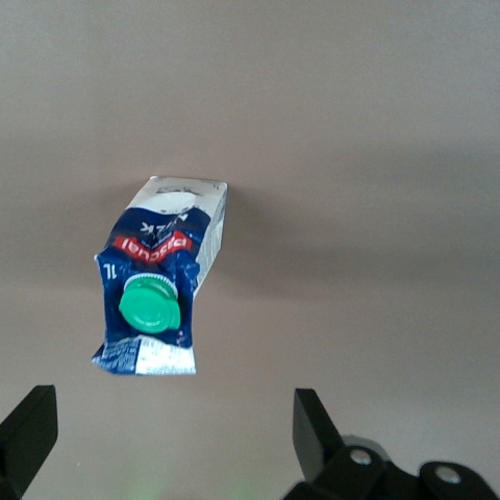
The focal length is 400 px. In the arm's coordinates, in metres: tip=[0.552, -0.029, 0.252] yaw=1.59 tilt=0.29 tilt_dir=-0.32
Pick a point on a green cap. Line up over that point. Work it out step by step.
Green cap: at (148, 304)
Going straight down, the gripper lands at: (207, 260)
Offset right in the picture: about -0.025 m
Offset up in the picture: about 0.008 m (as if seen from straight overhead; perspective puts the point's pixel below the landing spot)
Picture right, in the arm's axes = (cos(yaw), sin(yaw)) = (cos(1.59), sin(1.59)) = (-0.019, 1.000)
Picture up, in the arm's axes = (-sin(yaw), cos(yaw)) = (-1.000, -0.019)
Move = offset right * picture right + offset up * picture up = -0.025 * (-0.019, 1.000) + 0.008 * (-1.000, -0.019) = (-0.008, -0.025) m
Target = tip + move = (0.552, -0.029) + (-0.008, -0.025) = (0.544, -0.054) m
Length of the move = sqrt((-0.008)^2 + (-0.025)^2) = 0.026 m
Lined up before moving (within 0.02 m)? 0.026 >= 0.02, so no
